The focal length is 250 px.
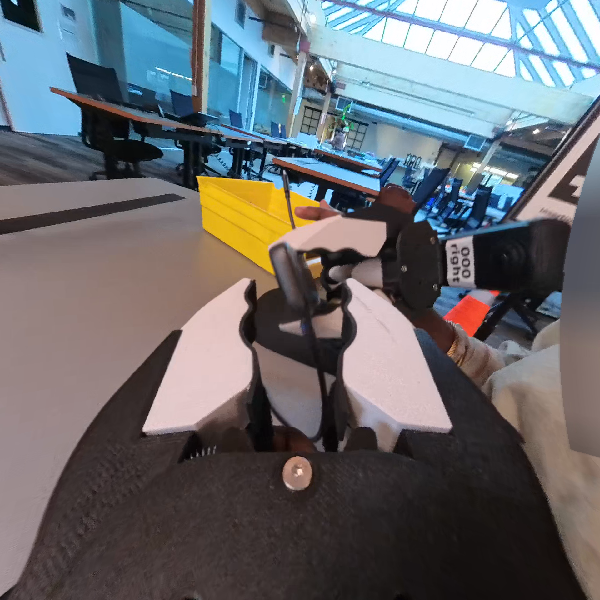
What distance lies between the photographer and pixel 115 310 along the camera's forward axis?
282 mm

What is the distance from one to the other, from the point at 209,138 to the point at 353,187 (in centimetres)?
198.2

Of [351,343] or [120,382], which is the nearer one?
[351,343]

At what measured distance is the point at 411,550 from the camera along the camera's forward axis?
0.132 ft

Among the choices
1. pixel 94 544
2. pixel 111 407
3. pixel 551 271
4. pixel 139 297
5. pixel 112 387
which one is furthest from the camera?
pixel 139 297

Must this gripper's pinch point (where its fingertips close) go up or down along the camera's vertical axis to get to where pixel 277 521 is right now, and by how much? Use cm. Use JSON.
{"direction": "down", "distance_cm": 4.8}

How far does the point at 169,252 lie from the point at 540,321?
3.228 metres

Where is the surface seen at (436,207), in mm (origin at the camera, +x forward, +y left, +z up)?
(4638, -2508, 1707)

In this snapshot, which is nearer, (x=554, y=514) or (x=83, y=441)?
(x=83, y=441)

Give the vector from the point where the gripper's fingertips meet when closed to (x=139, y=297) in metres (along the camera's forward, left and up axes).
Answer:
(0.167, 0.197, -0.007)

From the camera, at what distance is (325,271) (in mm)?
262

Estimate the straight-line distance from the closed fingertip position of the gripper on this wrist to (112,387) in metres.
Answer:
0.188

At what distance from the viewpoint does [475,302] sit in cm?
140.8

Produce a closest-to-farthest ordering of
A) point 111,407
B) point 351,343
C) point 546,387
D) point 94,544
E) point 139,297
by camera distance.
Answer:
point 94,544 < point 111,407 < point 351,343 < point 546,387 < point 139,297

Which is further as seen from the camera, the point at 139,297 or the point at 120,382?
the point at 139,297

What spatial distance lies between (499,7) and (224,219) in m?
6.642

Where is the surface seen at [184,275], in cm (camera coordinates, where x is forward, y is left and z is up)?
(37.7, 17.2, 3.6)

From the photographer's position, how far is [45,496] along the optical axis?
147mm

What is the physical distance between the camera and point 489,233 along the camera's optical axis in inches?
6.66

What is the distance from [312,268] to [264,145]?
4.598m

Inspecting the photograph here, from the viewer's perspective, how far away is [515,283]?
15.6 centimetres

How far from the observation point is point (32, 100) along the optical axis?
348.1 cm

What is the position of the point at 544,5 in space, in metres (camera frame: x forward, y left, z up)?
(3.698, -3.593, 4.323)

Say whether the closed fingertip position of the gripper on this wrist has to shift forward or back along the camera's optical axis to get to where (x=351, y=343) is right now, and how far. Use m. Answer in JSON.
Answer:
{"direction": "back", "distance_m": 0.058}

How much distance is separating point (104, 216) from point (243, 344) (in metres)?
0.551

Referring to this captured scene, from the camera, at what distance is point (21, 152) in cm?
283.0

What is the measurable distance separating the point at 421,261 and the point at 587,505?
165mm
